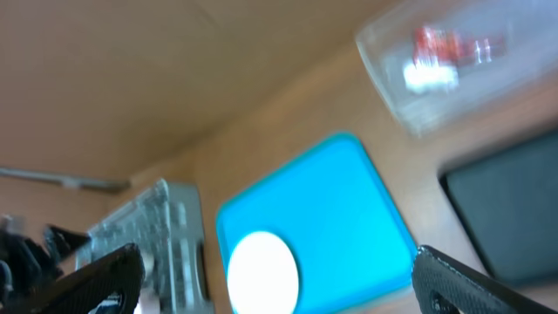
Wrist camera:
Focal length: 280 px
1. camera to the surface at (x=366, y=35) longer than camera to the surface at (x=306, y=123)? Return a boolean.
False
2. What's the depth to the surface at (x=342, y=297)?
Around 507 mm
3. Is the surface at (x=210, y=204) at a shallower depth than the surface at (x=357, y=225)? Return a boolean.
False
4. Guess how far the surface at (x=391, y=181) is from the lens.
Around 517 mm
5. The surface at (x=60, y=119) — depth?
Around 668 mm
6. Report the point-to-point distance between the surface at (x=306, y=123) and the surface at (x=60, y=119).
Around 585 mm
